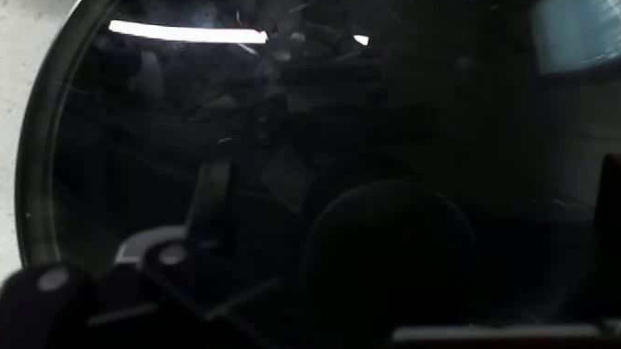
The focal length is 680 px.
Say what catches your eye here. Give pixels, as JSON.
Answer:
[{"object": "glass lid", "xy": [285, 106]}]

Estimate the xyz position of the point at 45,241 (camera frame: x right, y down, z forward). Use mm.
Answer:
(-106, 26, 271)

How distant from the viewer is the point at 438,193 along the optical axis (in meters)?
0.223

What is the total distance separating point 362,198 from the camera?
22.3cm

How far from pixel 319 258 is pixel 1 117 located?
188 mm

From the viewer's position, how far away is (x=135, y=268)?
4.43 inches

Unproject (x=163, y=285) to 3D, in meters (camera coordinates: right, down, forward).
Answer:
(-0.023, 0.017, 0.107)

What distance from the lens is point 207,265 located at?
4.38 inches

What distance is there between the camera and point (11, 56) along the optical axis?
311mm

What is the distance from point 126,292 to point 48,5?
9.43 inches

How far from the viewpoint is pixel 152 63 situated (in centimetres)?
25.5

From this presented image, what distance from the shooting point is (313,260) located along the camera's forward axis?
8.74 inches

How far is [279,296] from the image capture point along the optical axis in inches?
3.85
